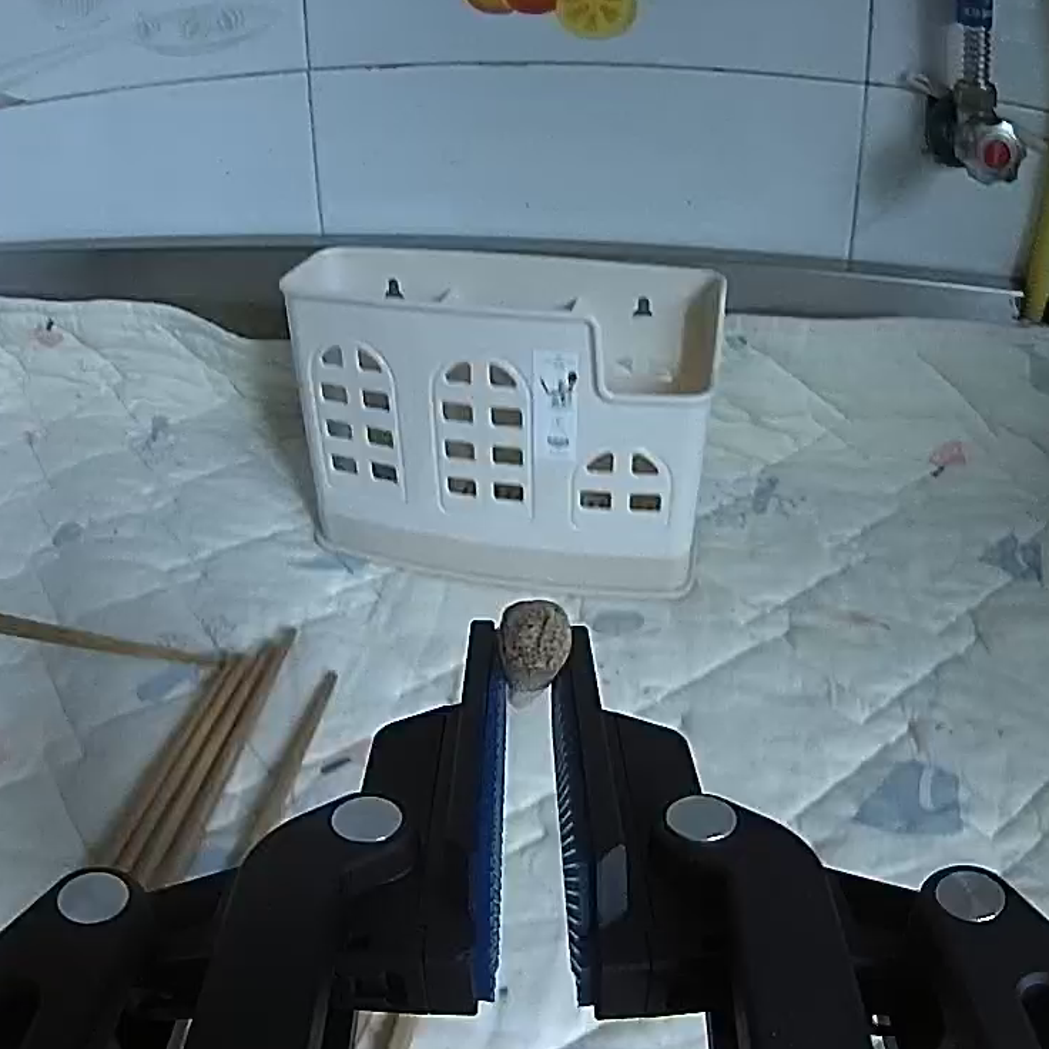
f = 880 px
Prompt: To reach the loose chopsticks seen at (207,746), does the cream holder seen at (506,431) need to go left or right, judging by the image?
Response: left

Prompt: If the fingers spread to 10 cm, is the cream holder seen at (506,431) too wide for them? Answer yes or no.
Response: yes

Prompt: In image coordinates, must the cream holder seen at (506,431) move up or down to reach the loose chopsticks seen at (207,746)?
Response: down

